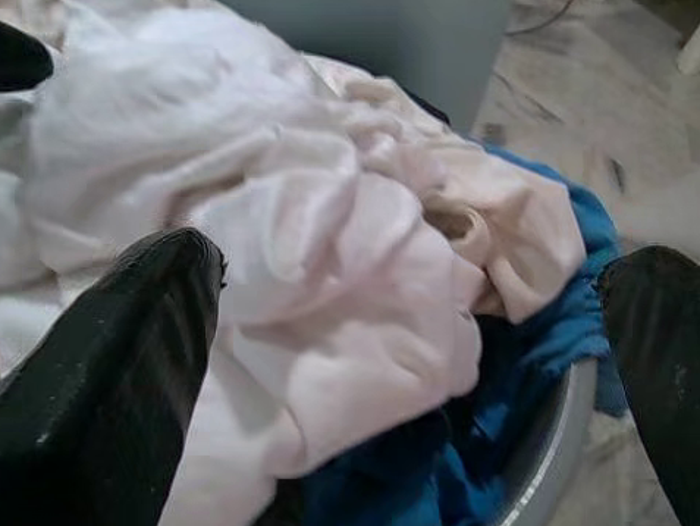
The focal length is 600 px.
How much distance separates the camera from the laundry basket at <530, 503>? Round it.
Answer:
9 inches
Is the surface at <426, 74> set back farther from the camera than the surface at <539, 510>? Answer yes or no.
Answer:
yes
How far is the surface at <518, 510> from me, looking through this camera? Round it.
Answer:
9 inches
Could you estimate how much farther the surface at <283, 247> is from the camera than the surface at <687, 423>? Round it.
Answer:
4 inches
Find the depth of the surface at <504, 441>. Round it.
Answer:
11 inches
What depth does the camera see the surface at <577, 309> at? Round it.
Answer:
11 inches
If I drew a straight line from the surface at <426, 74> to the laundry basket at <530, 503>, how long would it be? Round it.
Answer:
13 inches
